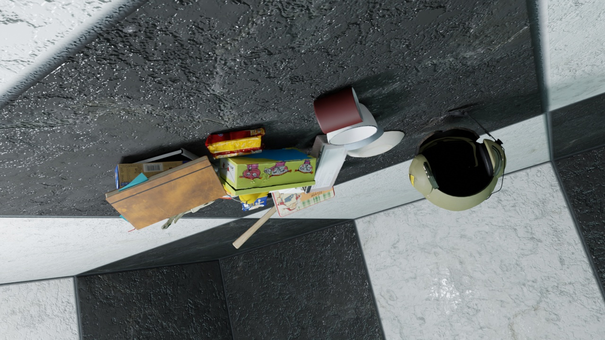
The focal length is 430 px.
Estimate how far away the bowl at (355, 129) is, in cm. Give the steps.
Endpoints: (329, 143), (367, 108)
Real span: about 11.7 cm
Span in the image = sqrt((367 - 329)^2 + (143 - 108)^2) = 52 px
Distance from the camera = focal length * real span / span in the image = 430 * 11.7 / 52 = 96.8 cm
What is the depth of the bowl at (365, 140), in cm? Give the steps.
Endpoints: (348, 150), (383, 129)
Real span: about 10.1 cm
Span in the image = sqrt((383 - 348)^2 + (150 - 129)^2) = 41 px
Distance from the camera = focal length * real span / span in the image = 430 * 10.1 / 41 = 105.9 cm
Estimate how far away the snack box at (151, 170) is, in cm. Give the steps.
Endpoints: (117, 188), (186, 161)
Real span: about 17.5 cm
Span in the image = sqrt((186 - 117)^2 + (188 - 161)^2) = 74 px
Distance from the camera = focal length * real span / span in the image = 430 * 17.5 / 74 = 101.7 cm
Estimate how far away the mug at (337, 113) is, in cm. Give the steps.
Endpoints: (316, 117), (358, 103)
Real span: about 9.4 cm
Span in the image = sqrt((358 - 316)^2 + (117 - 103)^2) = 44 px
Distance from the camera = focal length * real span / span in the image = 430 * 9.4 / 44 = 91.9 cm
